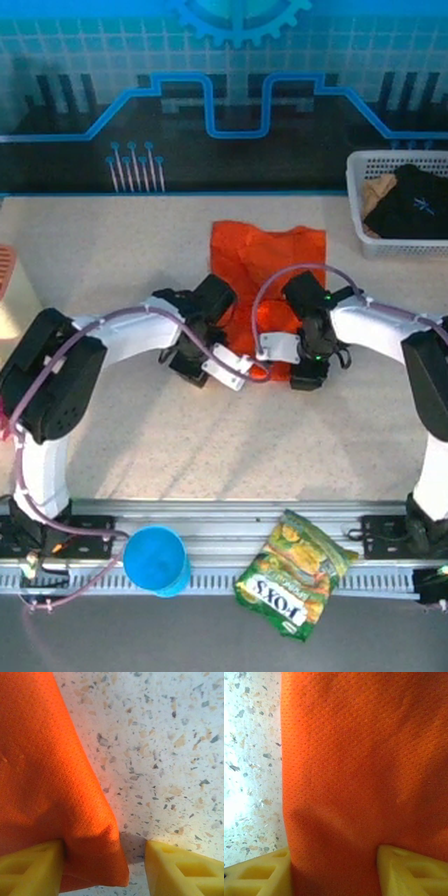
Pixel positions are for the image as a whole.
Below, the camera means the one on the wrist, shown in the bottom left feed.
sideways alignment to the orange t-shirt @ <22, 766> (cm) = 3 to the left
